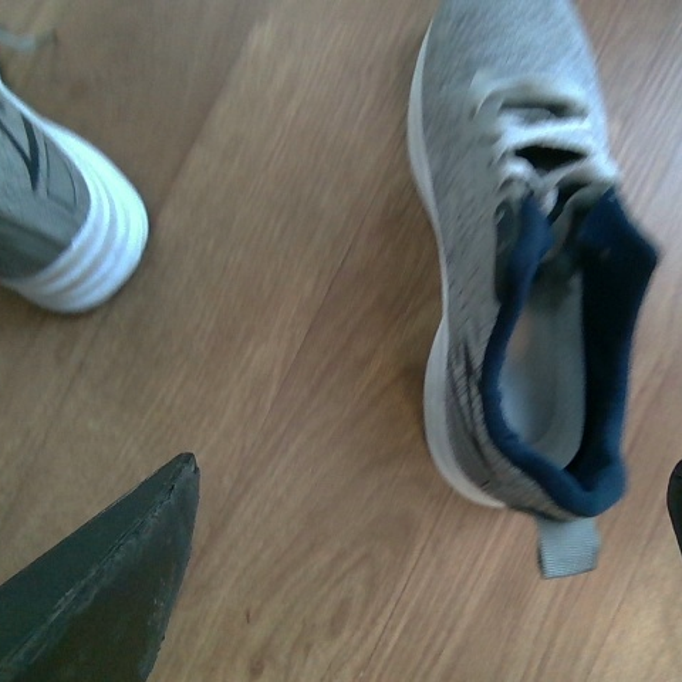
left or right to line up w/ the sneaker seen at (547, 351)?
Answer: right
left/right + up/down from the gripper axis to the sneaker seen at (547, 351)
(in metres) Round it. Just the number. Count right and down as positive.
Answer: 0.06, 0.05
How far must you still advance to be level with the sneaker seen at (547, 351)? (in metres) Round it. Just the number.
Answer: 0.13
